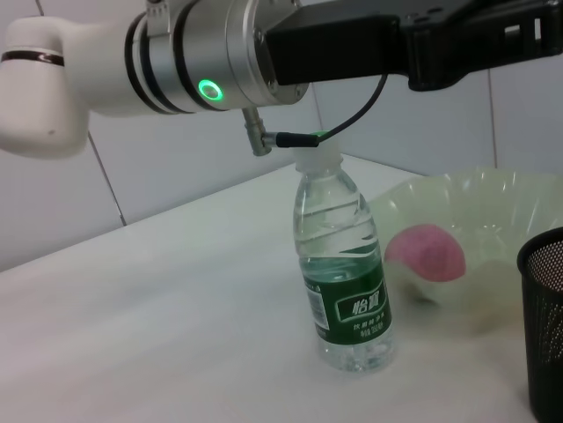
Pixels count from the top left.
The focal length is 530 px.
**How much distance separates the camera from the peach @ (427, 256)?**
I'd estimate 17.1 in.

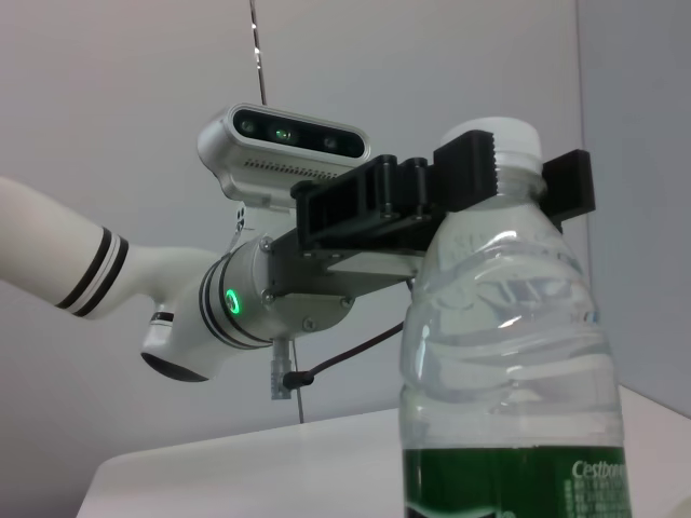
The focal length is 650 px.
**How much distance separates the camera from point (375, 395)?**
I'd estimate 30.6 in.

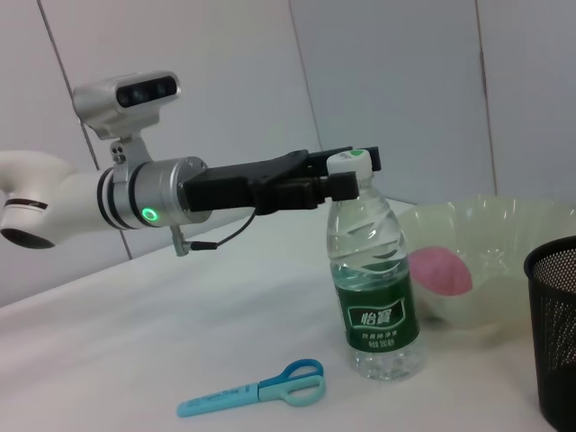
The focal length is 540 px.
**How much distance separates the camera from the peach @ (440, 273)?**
I'd estimate 18.4 in.

